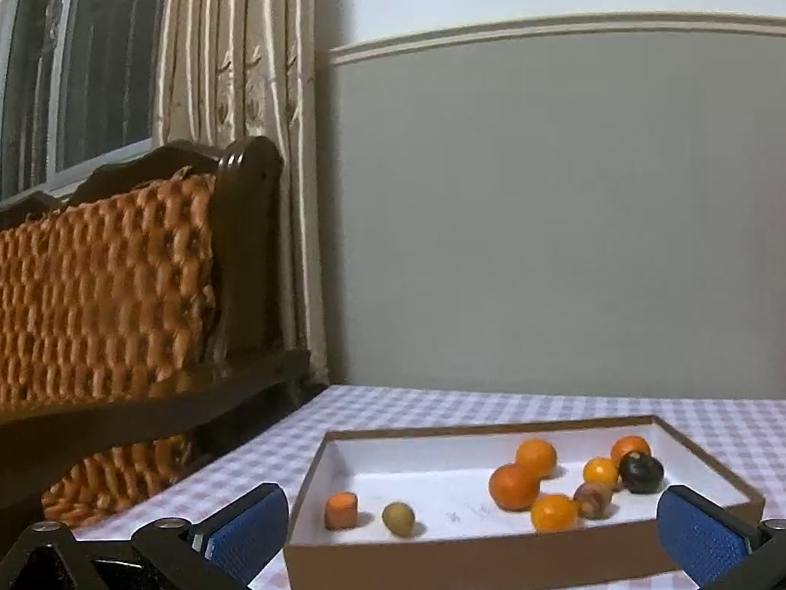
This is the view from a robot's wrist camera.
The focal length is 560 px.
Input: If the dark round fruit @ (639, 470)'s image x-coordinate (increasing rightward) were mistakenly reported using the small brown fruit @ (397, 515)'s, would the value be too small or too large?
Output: Too small.
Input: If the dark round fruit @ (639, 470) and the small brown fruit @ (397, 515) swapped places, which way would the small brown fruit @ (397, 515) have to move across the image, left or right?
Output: Right.
